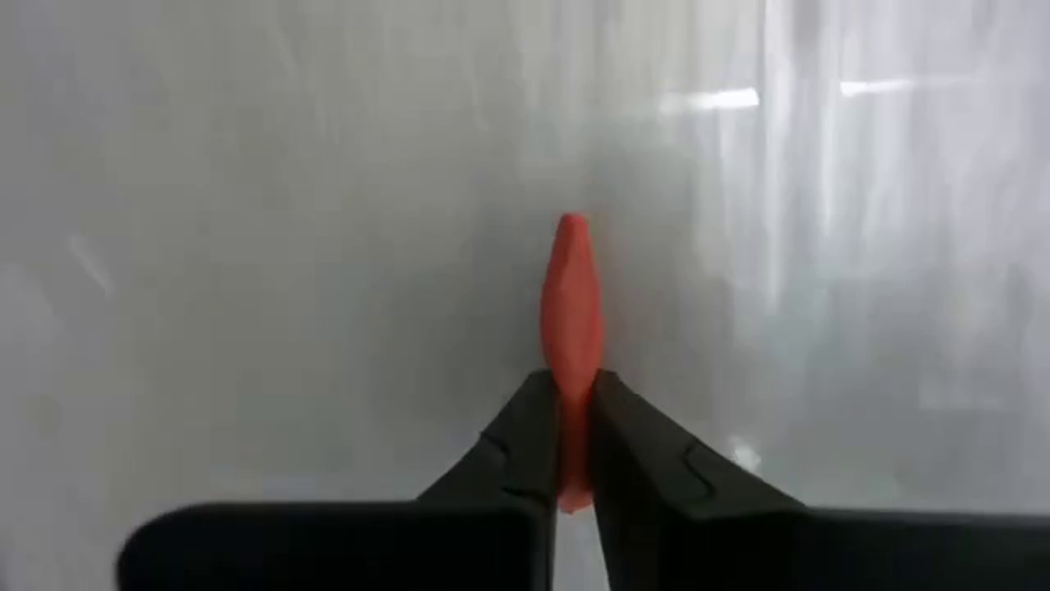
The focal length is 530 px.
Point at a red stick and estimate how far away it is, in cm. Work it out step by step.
Position in the image: (570, 304)
Endpoints: (571, 214), (571, 513)
Size in the image = 513 - 214 = 299 px
Actual size ≈ 5.6 cm
Depth = focal length × actual size / size in the image = 530 × 5.6 / 299 = 9.9 cm
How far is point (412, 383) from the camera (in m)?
0.117
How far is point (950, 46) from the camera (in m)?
0.091
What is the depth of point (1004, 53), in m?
0.090
